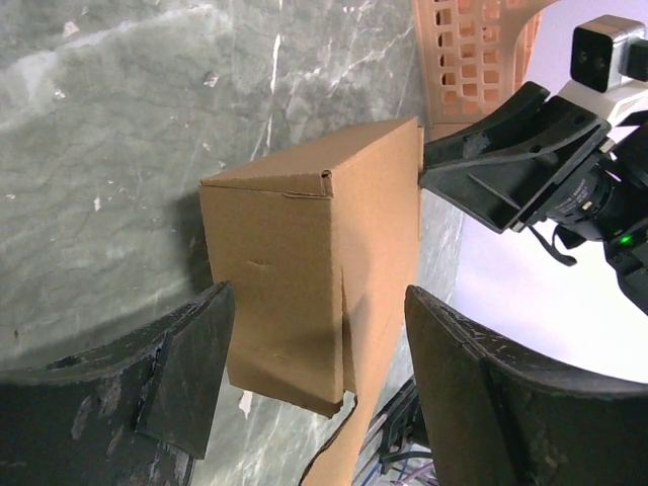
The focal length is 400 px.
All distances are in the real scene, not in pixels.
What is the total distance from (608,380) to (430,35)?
390mm

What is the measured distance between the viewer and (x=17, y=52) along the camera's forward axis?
4.40 inches

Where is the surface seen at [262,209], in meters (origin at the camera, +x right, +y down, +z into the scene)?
(-0.021, -0.013, 0.138)

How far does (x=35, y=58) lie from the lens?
11.5cm

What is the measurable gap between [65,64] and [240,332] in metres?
0.11

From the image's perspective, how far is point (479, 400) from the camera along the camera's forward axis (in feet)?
0.27

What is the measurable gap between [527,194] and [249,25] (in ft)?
0.73

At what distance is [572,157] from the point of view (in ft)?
0.88

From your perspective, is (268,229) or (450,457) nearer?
(450,457)

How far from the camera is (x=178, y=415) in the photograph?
9.6cm

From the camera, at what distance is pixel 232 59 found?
18.2cm

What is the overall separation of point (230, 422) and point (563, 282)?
0.69 metres

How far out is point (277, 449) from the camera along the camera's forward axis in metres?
0.27

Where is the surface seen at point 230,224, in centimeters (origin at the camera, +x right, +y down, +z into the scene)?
(-3.4, -0.8, 14.7)

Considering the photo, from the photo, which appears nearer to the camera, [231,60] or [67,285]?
[67,285]

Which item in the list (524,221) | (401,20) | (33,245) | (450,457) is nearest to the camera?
(450,457)

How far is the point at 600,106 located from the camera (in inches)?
11.11

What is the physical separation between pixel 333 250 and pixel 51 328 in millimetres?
97

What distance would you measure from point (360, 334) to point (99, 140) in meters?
0.12

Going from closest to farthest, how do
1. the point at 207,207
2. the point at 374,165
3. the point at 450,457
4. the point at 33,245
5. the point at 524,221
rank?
the point at 450,457 < the point at 33,245 < the point at 207,207 < the point at 374,165 < the point at 524,221

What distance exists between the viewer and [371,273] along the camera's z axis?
17.5 centimetres

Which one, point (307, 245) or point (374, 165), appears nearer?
point (307, 245)

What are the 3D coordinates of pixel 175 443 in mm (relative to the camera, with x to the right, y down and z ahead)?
(-36, 48, 96)
